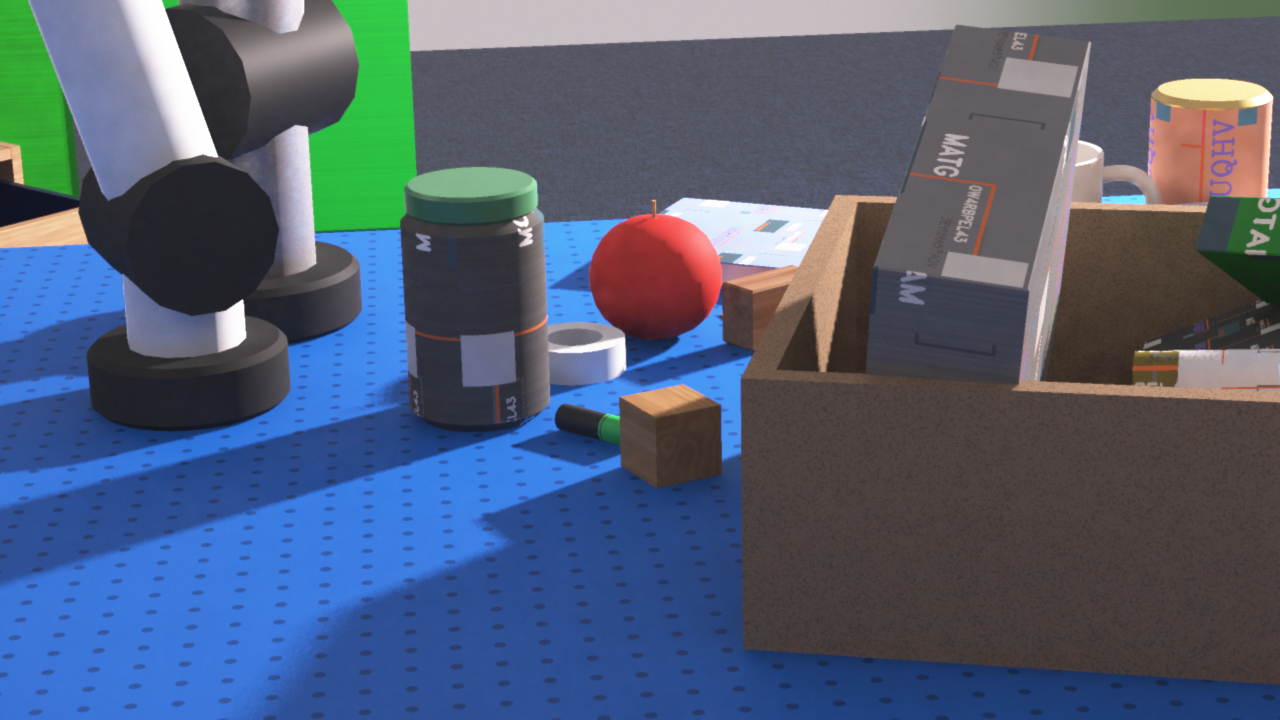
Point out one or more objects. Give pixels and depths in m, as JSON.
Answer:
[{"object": "battery", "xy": [588, 423], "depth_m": 1.296}, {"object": "block", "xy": [670, 436], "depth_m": 1.227}]

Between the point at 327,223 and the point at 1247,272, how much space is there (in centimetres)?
316.8

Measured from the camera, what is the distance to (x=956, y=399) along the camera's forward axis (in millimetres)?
996

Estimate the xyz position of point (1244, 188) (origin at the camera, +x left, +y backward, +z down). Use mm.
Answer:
(-374, -1545, -106)

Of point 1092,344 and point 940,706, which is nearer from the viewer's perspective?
point 940,706

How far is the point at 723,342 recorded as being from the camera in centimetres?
145.4

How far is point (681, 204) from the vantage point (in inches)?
66.43

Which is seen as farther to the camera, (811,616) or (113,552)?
(113,552)

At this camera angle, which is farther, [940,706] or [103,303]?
[103,303]

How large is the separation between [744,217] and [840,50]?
4.061 metres

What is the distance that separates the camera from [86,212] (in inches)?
53.18

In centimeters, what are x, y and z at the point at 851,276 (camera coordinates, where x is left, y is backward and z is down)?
(-10.7, -126.5, -4.2)

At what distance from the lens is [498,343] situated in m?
1.297

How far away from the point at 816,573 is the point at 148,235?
44.5 cm

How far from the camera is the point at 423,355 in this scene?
1308 millimetres

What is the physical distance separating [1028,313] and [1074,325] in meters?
0.295

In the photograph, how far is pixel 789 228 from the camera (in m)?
1.623

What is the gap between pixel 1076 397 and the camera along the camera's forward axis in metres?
0.985
